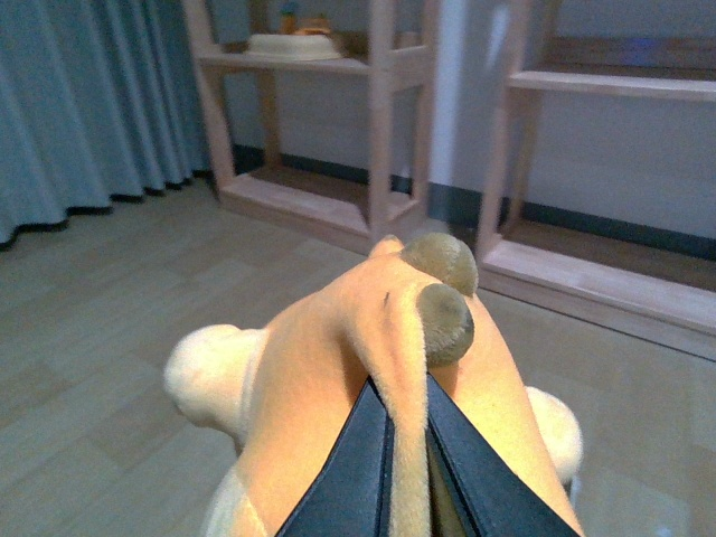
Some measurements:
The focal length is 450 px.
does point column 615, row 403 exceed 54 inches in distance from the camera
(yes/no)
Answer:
No.
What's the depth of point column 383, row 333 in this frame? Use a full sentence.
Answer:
Measured from the camera, point column 383, row 333 is 3.6 inches away.
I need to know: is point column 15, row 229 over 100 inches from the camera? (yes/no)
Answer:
No.
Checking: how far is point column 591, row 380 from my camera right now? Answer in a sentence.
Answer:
The camera's distance to point column 591, row 380 comes out to 32.8 inches.
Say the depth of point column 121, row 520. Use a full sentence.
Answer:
The camera sees point column 121, row 520 at a depth of 24.6 inches.
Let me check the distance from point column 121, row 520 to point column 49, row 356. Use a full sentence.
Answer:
The estimated distance from point column 49, row 356 to point column 121, row 520 is 17.6 inches.
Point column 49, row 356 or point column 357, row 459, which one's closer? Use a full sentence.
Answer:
Comparing point column 357, row 459 and point column 49, row 356, the smaller distance from the camera belongs to point column 357, row 459.
